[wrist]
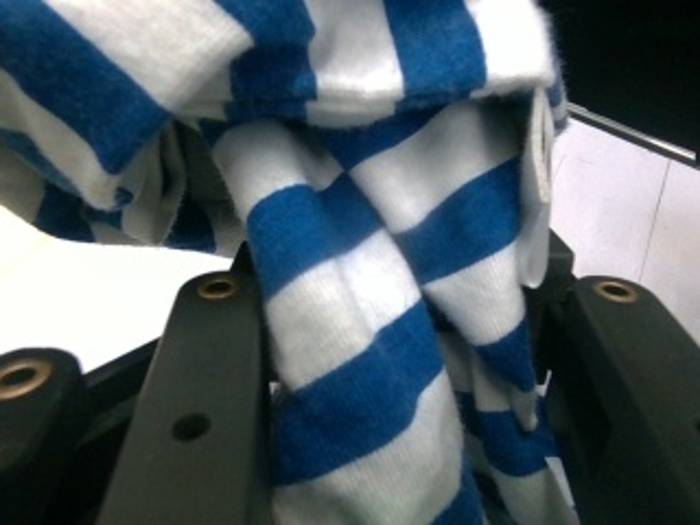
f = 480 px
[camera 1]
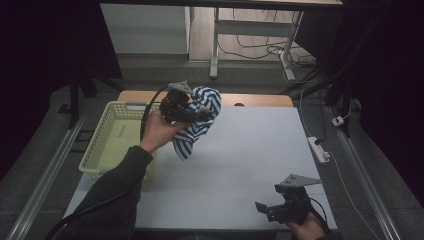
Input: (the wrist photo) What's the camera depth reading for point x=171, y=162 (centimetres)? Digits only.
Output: 9.2
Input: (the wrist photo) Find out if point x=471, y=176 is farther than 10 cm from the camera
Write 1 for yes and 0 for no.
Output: 0
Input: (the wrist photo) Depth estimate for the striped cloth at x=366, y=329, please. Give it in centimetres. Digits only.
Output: 7.3
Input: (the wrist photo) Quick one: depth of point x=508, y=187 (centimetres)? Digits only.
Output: 7.9
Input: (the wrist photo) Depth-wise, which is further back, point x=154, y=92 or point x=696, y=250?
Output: point x=696, y=250
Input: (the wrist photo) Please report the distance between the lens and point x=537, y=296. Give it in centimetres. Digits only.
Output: 8.5
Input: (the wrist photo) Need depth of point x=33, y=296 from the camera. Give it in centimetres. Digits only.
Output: 31.6
